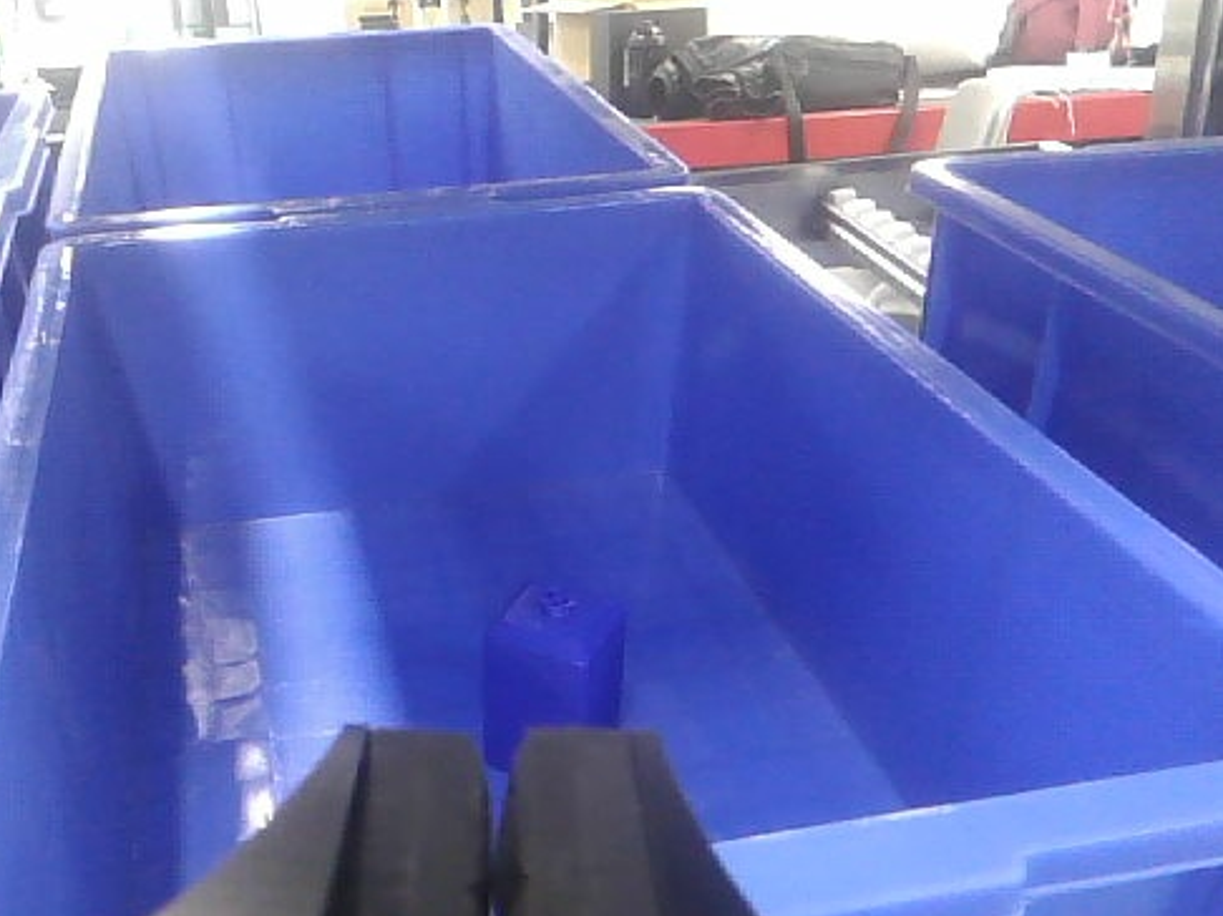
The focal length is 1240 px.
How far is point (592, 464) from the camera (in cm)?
72.9
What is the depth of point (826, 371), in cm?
53.4
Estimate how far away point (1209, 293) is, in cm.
74.6
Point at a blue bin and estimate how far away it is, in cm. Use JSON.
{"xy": [262, 127], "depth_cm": 105.9}
